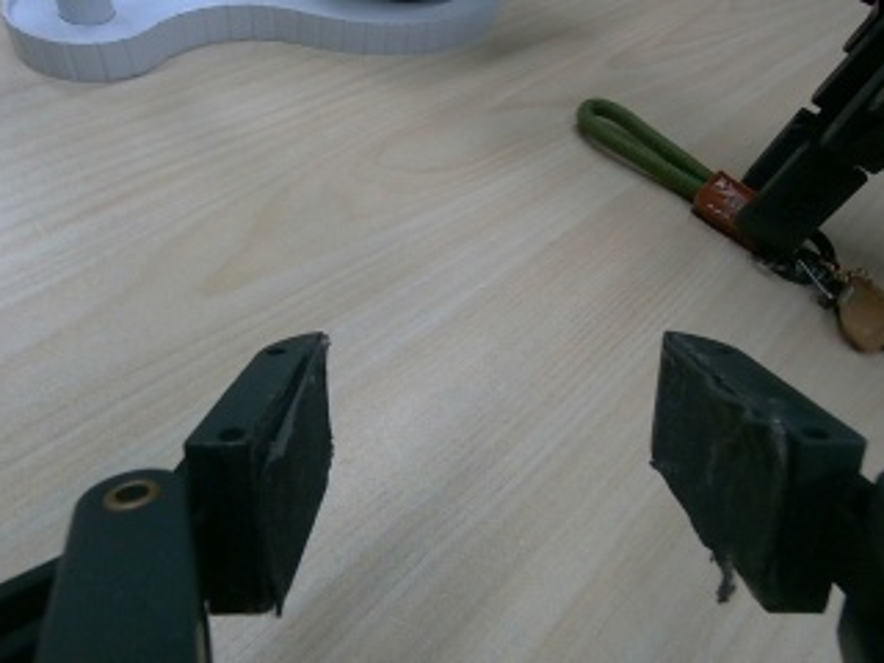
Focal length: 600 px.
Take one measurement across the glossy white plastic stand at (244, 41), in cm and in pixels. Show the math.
Physical span: about 19.9 cm
Endpoints: (12, 41), (476, 41)
Apparent span = 476 - 12 = 464 px
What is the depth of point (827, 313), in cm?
22.3
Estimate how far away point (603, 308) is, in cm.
20.5
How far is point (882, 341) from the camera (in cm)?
21.1
